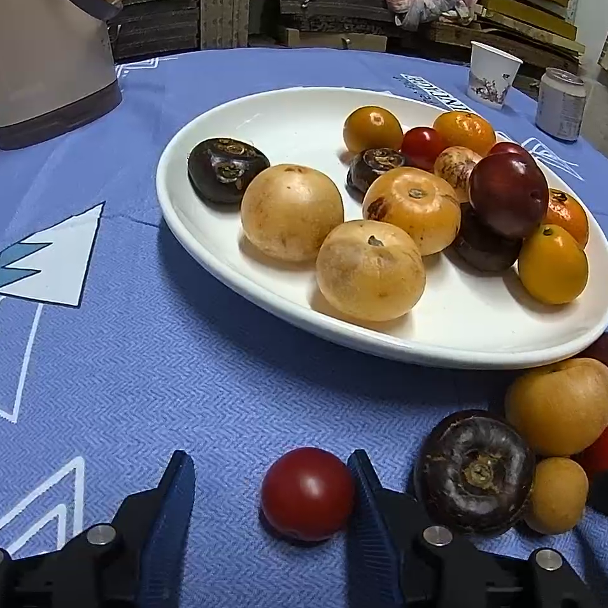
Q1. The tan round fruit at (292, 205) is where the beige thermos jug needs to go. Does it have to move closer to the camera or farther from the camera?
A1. Closer

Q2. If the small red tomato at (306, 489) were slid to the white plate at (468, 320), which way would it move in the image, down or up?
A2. Up

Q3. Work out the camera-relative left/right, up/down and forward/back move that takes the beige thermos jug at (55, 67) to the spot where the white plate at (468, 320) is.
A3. Right by 29.5 centimeters, down by 26.7 centimeters and back by 9.9 centimeters

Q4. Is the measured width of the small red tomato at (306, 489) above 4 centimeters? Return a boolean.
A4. False

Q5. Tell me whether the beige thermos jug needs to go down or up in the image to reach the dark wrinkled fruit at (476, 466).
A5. Down

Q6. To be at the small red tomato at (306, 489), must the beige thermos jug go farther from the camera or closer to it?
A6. Closer

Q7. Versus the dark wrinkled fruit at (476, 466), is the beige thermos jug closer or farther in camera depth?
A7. Farther

